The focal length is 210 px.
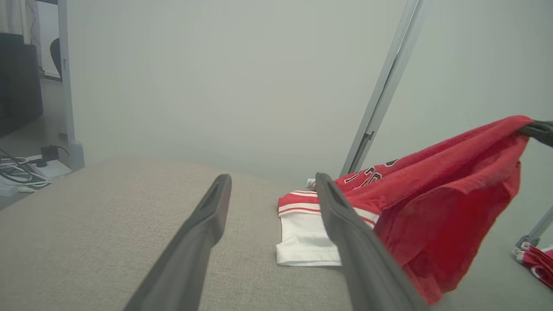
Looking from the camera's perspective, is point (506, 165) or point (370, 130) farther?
point (370, 130)

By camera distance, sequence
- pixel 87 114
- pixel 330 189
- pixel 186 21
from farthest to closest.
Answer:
pixel 87 114, pixel 186 21, pixel 330 189

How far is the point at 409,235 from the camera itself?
0.258m

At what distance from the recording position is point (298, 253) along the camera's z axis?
28.7 cm

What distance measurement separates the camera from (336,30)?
0.634 meters

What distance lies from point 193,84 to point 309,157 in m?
0.459

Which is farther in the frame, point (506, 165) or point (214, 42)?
point (214, 42)

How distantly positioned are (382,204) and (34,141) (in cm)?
174.3

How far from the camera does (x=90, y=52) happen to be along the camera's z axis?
2.013ft

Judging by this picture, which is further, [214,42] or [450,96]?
[450,96]

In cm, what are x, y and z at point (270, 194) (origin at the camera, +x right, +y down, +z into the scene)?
(-0.9, 8.7, 43.3)

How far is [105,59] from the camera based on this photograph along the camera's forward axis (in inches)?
24.57

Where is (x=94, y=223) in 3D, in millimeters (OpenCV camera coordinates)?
(-233, 93, 270)

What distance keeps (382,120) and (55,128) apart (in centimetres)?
187.1

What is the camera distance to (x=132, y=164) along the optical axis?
444 mm

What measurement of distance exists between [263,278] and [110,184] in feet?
0.984

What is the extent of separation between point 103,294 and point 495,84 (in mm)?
1105

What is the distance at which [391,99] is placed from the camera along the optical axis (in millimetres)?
721

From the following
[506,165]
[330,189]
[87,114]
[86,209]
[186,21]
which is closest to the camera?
[330,189]

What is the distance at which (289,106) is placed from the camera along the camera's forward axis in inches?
27.90

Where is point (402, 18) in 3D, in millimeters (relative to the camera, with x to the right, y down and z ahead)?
(383, -402, 631)

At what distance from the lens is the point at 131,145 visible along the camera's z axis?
72.9cm

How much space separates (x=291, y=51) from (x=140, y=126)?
548 millimetres
